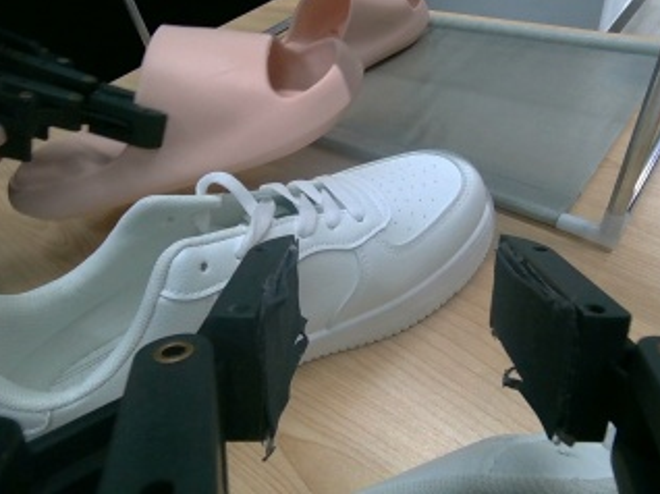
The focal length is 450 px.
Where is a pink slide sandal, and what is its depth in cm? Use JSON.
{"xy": [378, 21], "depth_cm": 45.7}
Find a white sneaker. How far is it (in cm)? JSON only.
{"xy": [391, 218], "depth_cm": 22.7}
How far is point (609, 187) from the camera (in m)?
0.305
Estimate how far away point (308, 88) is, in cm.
29.5
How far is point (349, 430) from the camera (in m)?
0.221
